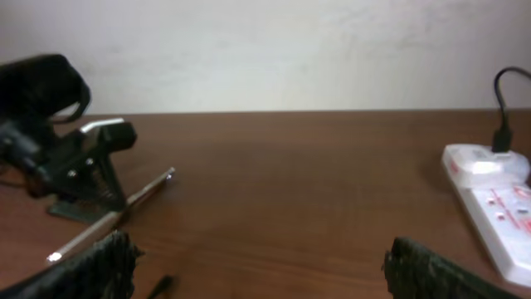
> Would moving the gripper 300 mm in its pointing direction leave it still before the black plug at x=502, y=136? Answer yes or no.
No.
> Sideways adjustment for the black plug at x=502, y=136? (in mm) Use signs: + is right.
+268
